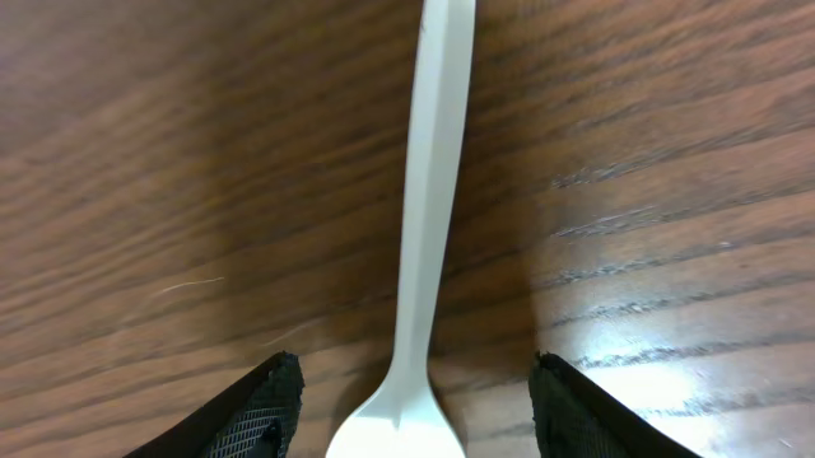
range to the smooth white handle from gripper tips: 5 cm.
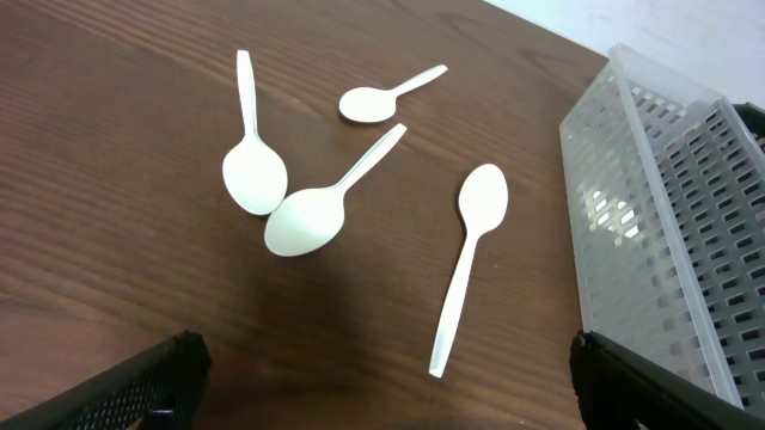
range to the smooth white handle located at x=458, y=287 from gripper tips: 16 cm.
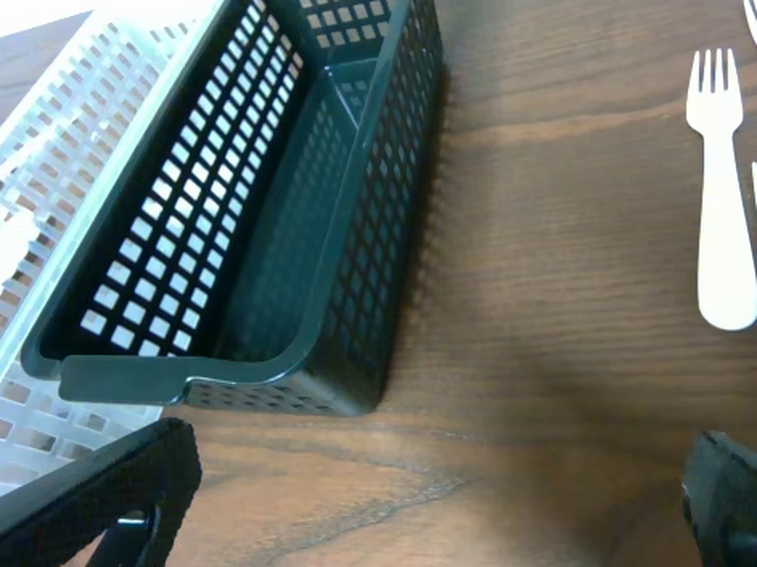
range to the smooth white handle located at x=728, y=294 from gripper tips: 18 cm.
